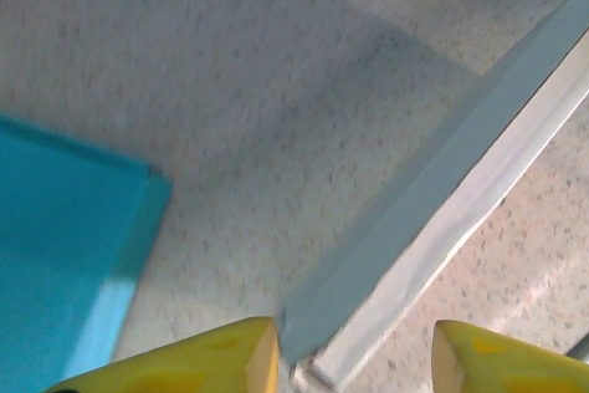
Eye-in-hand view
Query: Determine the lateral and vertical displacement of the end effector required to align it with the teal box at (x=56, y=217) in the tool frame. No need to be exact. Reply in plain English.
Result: You'd move 16 centimeters left and 7 centimeters down.
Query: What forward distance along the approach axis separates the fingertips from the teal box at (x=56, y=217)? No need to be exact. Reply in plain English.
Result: Roughly 14 centimeters ahead of the tips.
